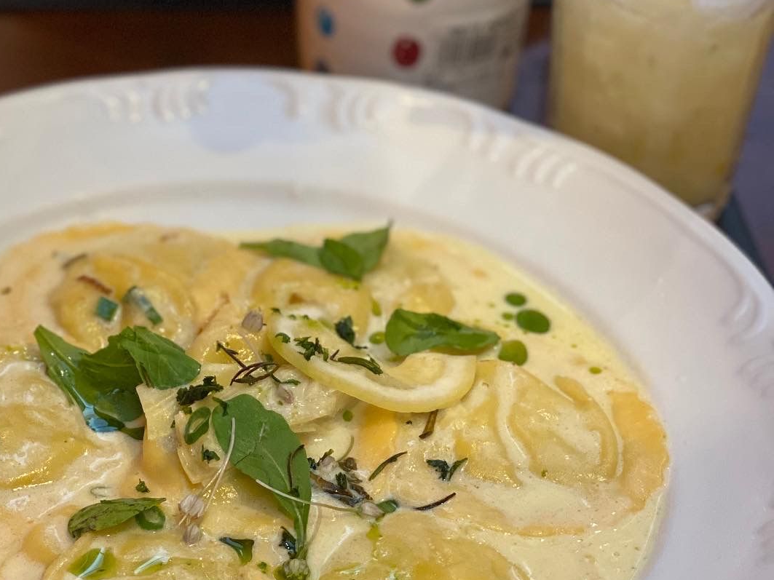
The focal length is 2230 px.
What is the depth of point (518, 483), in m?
0.544
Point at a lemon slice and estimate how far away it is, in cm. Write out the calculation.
Location: (360, 377)
Opposite edges: (269, 338), (465, 393)
Apparent span = sqrt((465 - 269)^2 + (393 - 338)^2) = 204 px
Actual span: about 5.0 cm
Depth = focal length * actual span / apparent span = 2230 * 5.0 / 204 = 54.7 cm
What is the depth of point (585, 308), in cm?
59.2
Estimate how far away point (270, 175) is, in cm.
63.2
